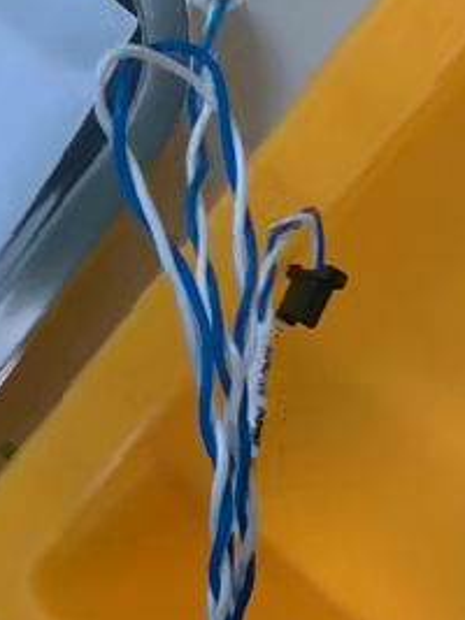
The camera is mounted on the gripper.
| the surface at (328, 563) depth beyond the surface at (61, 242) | 1.4 in. |
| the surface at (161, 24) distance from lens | 7.3 in. |
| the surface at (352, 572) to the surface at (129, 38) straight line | 5.7 in. |
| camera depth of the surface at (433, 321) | 8.6 in. |
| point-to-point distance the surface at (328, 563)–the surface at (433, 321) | 2.8 in. |
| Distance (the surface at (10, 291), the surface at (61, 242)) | 0.7 in. |
